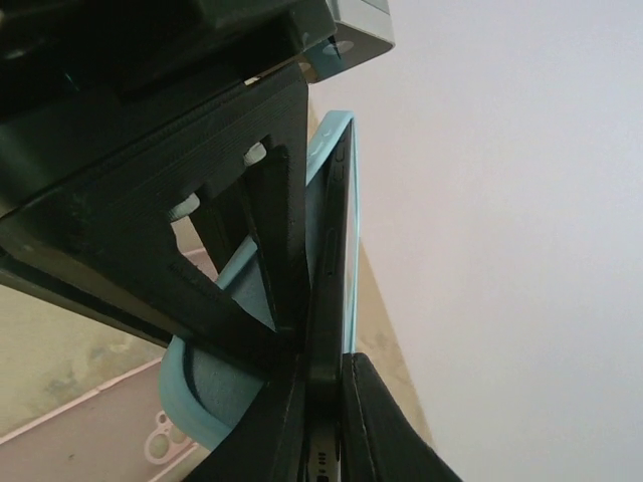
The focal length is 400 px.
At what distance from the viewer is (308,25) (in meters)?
0.071

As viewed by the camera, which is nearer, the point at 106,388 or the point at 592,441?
the point at 106,388

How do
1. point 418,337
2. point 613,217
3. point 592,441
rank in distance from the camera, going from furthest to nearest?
point 418,337
point 592,441
point 613,217

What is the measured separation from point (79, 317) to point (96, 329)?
1.4 cm

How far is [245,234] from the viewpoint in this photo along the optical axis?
4.49 inches

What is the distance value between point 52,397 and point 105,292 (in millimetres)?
250

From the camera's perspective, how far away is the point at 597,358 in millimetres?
439

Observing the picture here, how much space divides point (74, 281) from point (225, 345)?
31 mm

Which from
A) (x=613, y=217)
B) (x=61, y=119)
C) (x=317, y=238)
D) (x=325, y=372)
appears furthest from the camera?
(x=613, y=217)

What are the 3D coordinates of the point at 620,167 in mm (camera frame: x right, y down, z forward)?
(312, -75, 406)

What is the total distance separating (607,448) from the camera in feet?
1.459

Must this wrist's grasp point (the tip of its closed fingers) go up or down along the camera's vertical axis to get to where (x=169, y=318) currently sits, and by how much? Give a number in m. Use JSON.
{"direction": "up", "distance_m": 0.019}

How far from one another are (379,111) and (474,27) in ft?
0.511

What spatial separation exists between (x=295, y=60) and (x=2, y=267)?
0.071 m

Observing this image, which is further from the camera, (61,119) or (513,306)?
(513,306)

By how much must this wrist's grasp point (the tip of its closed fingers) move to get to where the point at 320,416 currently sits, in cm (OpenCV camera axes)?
(-0.1, 0.2, -1.7)

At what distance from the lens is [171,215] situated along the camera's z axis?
0.064 meters

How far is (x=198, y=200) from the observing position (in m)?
0.068

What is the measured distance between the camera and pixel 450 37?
1.614 ft

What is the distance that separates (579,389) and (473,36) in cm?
43.8

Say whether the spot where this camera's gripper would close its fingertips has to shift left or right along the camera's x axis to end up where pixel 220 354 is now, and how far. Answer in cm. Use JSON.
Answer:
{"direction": "left", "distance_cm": 2.2}

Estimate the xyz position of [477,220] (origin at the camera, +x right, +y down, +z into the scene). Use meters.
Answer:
(0.199, -0.024, 0.500)

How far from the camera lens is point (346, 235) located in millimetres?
118

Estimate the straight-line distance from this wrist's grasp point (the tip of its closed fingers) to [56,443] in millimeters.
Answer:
240

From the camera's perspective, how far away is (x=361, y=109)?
1.896 ft

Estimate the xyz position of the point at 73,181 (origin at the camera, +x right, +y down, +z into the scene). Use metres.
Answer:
(-0.032, -0.007, 0.050)

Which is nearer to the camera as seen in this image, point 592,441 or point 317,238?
point 317,238
